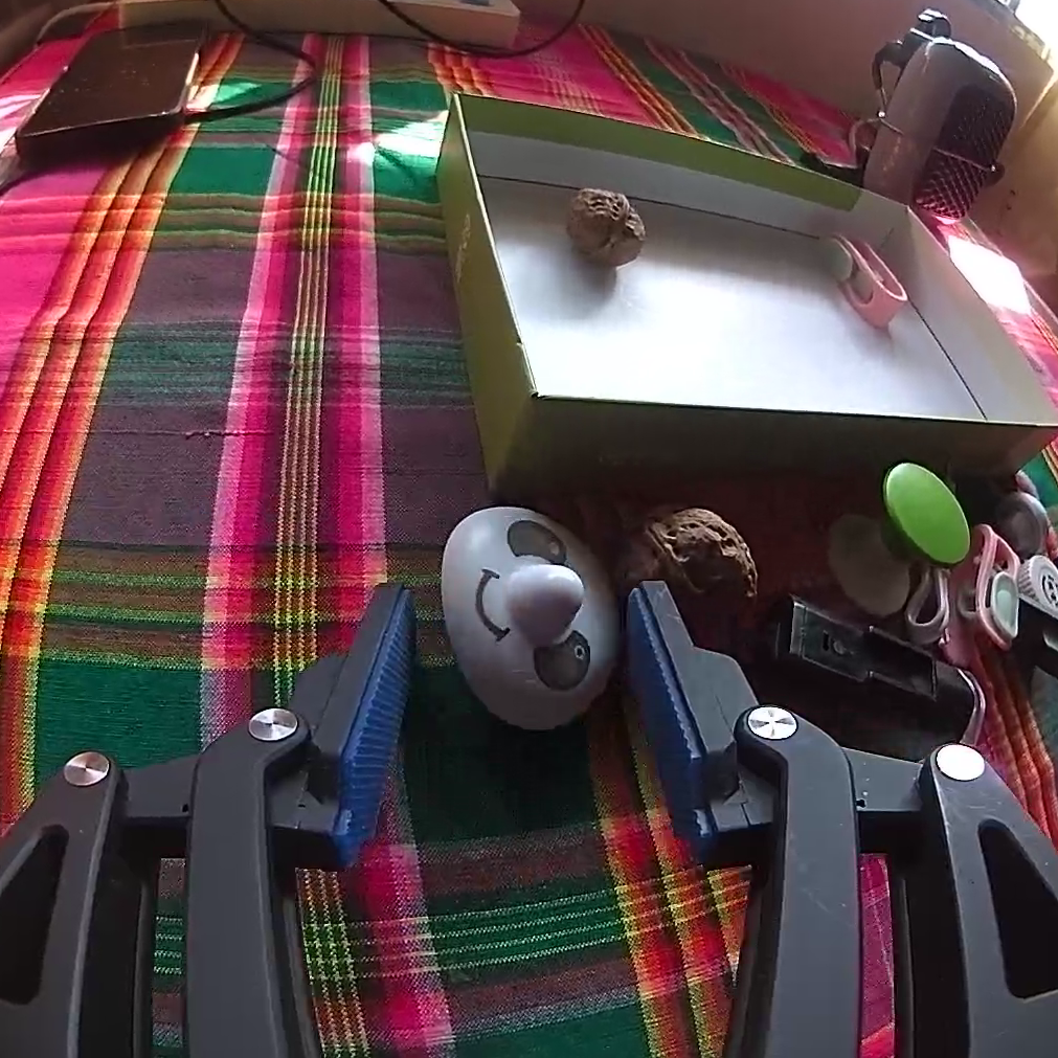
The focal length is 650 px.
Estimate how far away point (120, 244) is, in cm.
17.4
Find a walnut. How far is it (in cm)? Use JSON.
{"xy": [605, 227], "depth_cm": 20.3}
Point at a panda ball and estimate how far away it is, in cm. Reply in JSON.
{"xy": [523, 591], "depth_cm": 11.0}
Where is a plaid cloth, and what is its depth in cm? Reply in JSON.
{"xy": [41, 507], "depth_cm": 11.8}
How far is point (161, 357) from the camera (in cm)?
15.3
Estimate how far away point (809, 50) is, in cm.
49.6
